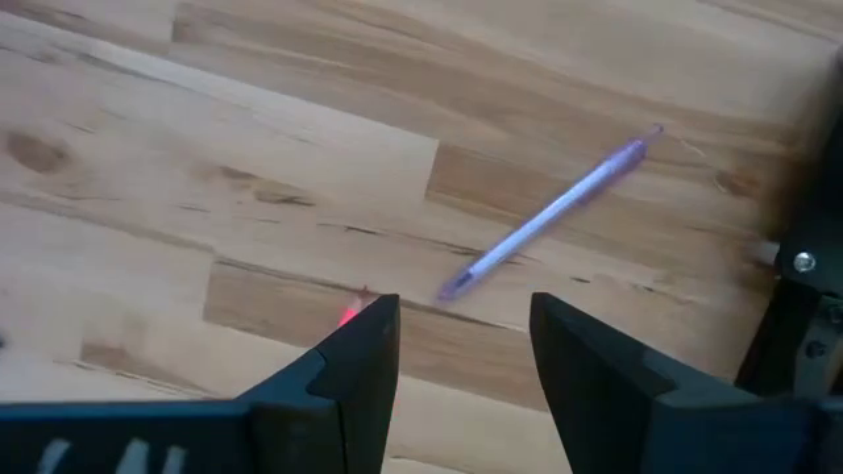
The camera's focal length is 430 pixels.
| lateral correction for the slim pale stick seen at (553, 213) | Right. |
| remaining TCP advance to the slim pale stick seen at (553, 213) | 12 cm. |
